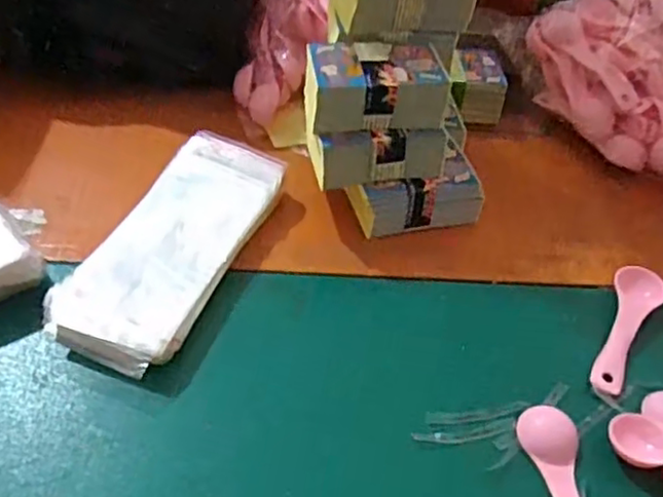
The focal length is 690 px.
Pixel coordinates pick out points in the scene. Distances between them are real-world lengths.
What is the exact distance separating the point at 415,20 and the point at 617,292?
0.244m

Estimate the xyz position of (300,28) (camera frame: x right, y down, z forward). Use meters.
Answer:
(-0.026, -0.187, 0.588)

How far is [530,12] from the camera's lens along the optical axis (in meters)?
0.625

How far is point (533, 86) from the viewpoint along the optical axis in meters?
0.645

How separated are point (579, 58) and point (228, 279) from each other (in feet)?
1.200

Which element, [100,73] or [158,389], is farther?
[100,73]

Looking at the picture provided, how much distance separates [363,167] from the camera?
1.620ft

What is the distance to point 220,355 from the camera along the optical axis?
0.437 m

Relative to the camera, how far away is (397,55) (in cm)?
49.1

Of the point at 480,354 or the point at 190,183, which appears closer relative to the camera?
the point at 480,354

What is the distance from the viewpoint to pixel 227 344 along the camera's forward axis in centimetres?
44.2

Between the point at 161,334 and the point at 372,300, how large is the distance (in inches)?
5.65

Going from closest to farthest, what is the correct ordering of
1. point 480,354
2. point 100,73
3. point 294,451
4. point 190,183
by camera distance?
point 294,451 < point 480,354 < point 190,183 < point 100,73

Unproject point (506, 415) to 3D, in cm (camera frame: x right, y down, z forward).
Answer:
(10.8, 10.3, 42.7)

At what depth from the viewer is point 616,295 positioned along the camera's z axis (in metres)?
0.495

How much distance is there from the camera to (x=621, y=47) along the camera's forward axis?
59.1 cm

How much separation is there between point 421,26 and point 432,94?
6.5cm

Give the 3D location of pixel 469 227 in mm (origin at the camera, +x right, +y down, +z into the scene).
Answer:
(106, -16, 533)

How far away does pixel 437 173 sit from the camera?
50.9 centimetres

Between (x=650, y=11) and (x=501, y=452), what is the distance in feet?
1.394

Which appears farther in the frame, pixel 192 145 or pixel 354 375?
pixel 192 145

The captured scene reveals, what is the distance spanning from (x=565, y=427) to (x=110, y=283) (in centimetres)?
29.6

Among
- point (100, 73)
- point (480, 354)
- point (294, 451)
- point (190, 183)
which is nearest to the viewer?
point (294, 451)
